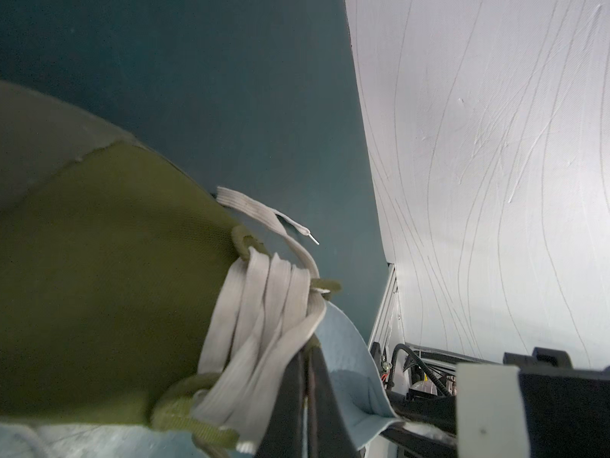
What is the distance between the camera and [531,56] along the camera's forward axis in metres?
0.366

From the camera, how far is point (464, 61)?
40.4 centimetres

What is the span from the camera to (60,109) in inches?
4.06

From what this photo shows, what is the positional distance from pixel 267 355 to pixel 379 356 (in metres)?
0.483

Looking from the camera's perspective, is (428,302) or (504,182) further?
(428,302)

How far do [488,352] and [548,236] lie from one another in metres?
0.319

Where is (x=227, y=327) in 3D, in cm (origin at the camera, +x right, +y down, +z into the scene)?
(-3.1, 3.6, 10.2)

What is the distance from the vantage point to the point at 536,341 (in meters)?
0.563

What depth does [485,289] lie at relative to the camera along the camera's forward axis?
560mm

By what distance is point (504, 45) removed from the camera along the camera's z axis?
0.374m

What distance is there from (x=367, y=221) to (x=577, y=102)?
0.337 metres

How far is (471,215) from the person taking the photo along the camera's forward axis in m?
0.504

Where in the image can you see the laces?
(257, 309)

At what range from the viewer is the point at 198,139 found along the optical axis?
6.49 inches

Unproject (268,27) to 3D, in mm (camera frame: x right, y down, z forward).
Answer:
(-33, -165, 220)

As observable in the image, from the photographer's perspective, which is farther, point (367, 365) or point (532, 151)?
point (532, 151)

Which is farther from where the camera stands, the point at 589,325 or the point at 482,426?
the point at 589,325

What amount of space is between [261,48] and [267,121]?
0.181ft
